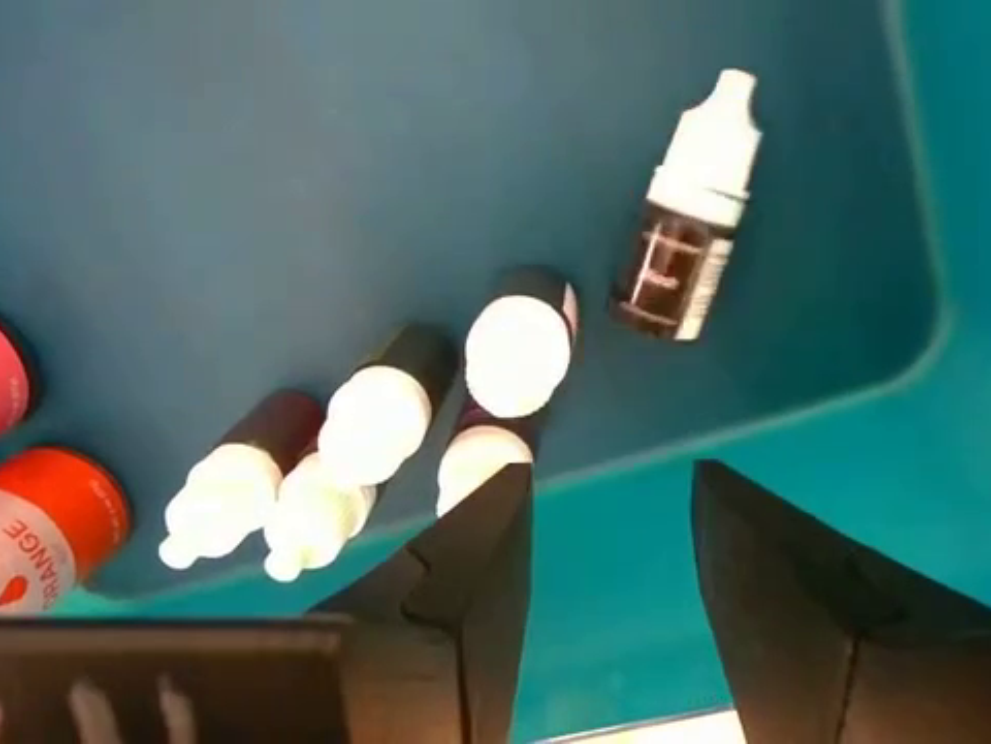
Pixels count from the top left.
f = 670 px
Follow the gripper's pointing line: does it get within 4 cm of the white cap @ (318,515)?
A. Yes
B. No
B.
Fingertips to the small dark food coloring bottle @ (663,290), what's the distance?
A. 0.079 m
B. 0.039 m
B.
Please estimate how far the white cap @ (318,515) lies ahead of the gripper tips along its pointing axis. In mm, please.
7 mm
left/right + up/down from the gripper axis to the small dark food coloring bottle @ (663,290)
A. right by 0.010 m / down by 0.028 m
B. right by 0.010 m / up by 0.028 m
B.
